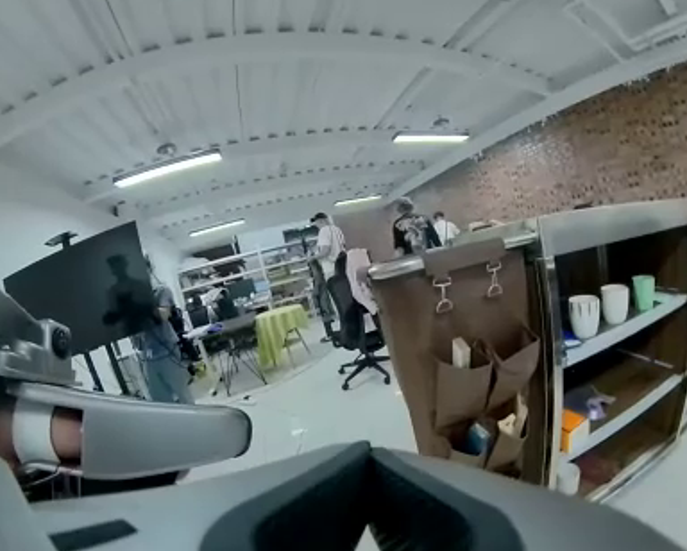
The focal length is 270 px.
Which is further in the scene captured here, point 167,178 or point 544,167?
point 167,178

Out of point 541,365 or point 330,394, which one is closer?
point 541,365

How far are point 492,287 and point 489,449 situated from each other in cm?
33.1

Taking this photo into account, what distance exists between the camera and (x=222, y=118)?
2.67m

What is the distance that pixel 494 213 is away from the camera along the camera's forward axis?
12.320 feet

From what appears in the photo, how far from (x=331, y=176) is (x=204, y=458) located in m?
5.00

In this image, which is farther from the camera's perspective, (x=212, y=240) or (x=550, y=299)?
(x=212, y=240)

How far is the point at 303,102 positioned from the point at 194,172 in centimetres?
197.7

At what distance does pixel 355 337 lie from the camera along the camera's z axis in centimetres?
212.8

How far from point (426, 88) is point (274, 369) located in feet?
12.50

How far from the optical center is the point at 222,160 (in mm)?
3528

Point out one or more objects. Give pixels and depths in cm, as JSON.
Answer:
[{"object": "pockets", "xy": [492, 383], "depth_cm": 42.6}]

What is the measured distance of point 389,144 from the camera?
4114 mm

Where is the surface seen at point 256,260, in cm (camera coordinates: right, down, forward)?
(-148.0, -27.4, 456.0)

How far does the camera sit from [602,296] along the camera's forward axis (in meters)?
0.53

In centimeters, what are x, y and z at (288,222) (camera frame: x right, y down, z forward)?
(-99.9, -97.3, 494.1)

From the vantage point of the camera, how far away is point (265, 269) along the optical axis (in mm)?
4352

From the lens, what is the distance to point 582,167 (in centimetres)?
234.6
